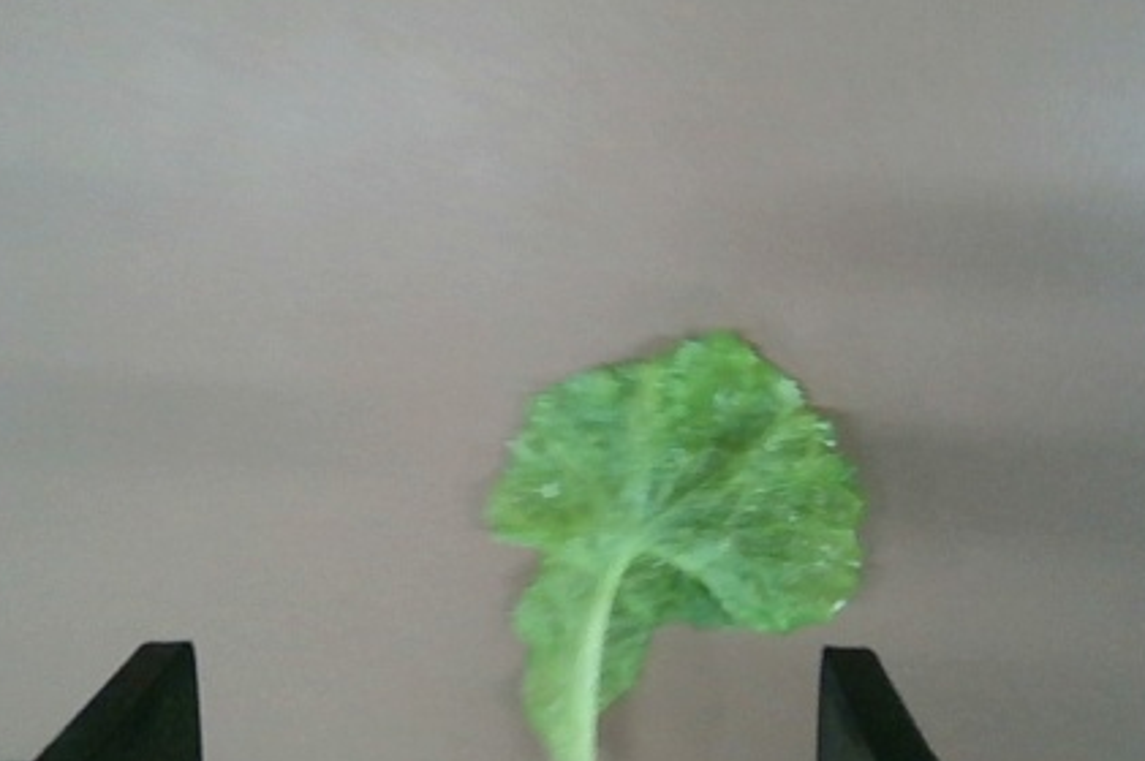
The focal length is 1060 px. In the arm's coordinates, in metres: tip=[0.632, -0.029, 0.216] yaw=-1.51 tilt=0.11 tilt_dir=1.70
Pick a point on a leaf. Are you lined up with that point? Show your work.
Leaf: pixel (684, 517)
Spot straight below the gripper: (612, 422)
Error right in the image ≈ 0.025 m
Error up in the image ≈ -0.032 m
Image right, in the arm's axes = (cos(yaw), sin(yaw)) = (cos(-1.51), sin(-1.51)) = (0.061, -0.998)
Image up, in the arm's axes = (-sin(yaw), cos(yaw)) = (0.998, 0.061)
Move = error right × image right + error up × image up = 0.025 × (0.061, -0.998) + (-0.032) × (0.998, 0.061) = (-0.030, -0.027) m
Goal = tip + move = (0.632, -0.029) + (-0.030, -0.027) = (0.602, -0.056) m
Distance to move = √((-0.030)² + (-0.027)²) = 0.040 m
Lined up (within 0.02 m)? 0.040 ≥ 0.02, so no
